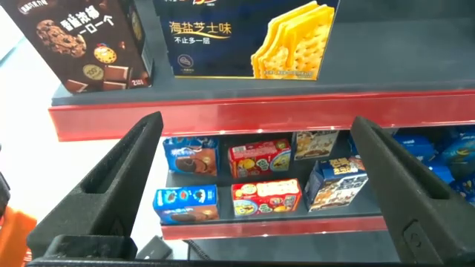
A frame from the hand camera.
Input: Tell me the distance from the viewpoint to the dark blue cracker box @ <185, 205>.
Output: 52.6 cm or so.
